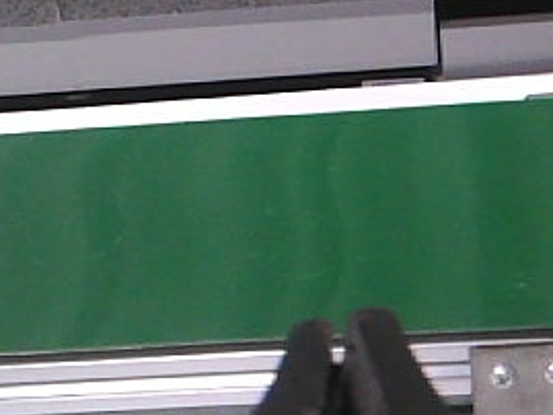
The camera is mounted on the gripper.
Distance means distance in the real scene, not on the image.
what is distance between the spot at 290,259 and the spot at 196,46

0.298 m

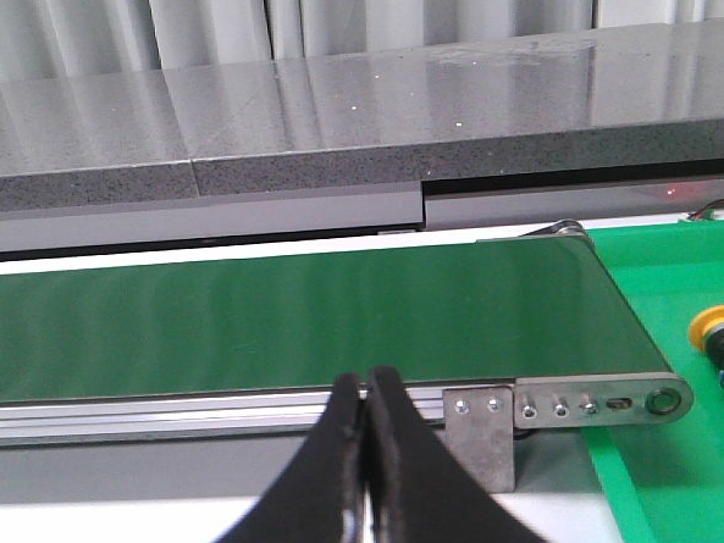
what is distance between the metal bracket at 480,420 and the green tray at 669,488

0.104 m

